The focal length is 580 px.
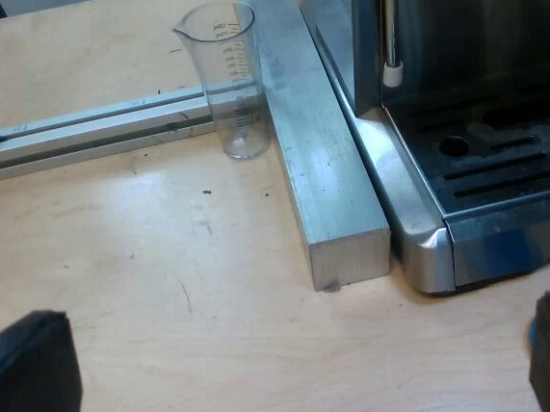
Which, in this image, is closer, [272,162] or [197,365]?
[197,365]

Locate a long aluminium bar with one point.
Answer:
[312, 142]

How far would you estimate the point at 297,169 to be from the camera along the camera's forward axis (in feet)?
1.283

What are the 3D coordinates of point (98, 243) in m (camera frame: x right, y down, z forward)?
(-0.132, 0.028, 0.442)

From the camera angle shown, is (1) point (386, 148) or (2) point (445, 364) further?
(1) point (386, 148)

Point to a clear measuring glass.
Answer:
(230,75)

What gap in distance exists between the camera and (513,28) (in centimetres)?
39.4

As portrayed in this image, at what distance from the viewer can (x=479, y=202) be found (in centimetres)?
34.4

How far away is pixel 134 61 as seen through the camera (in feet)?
1.967

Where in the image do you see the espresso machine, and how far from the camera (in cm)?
(476, 85), 41.5 cm

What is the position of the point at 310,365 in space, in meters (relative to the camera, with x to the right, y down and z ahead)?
(0.022, 0.096, 0.351)

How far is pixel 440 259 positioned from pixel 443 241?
1.1 centimetres

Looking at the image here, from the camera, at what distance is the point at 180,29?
0.413 m

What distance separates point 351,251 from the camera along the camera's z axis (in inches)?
14.17

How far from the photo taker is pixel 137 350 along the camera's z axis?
37.5cm

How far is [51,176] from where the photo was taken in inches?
19.66

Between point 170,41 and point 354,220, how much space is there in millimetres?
352

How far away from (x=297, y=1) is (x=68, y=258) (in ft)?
0.978

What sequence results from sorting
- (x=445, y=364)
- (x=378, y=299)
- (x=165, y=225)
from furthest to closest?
(x=165, y=225) → (x=378, y=299) → (x=445, y=364)

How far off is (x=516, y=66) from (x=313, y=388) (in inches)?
10.45
